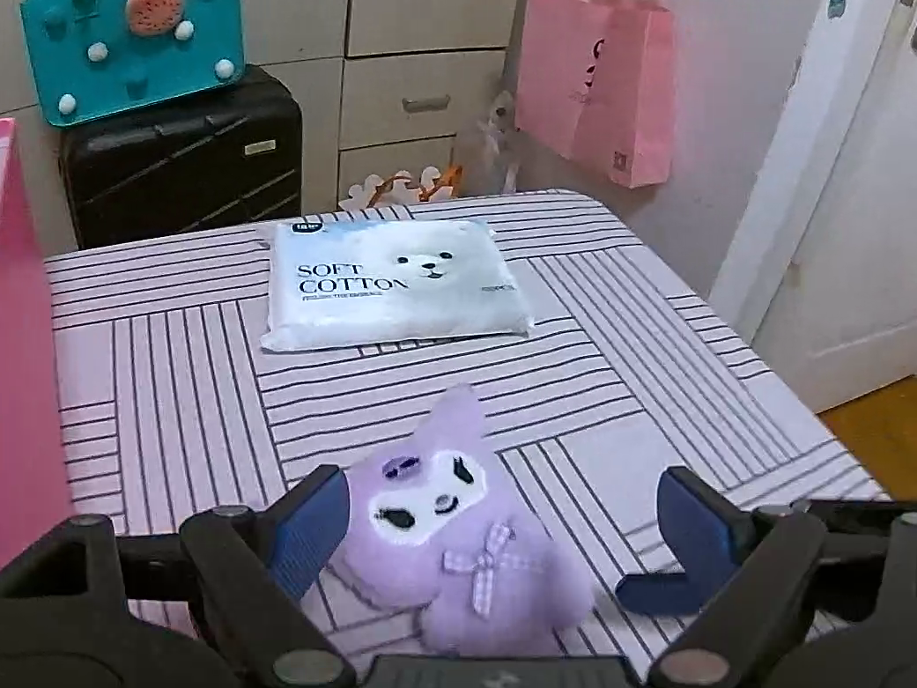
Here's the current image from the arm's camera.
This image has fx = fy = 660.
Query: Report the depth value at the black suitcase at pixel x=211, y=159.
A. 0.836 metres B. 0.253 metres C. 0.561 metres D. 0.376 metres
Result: A
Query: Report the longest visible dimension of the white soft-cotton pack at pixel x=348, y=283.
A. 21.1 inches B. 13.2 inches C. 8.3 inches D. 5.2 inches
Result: D
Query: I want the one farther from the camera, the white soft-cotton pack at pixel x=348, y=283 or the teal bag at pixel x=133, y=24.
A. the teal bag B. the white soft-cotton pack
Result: A
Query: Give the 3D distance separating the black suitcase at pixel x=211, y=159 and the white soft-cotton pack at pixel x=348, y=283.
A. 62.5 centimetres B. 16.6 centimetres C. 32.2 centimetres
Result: A
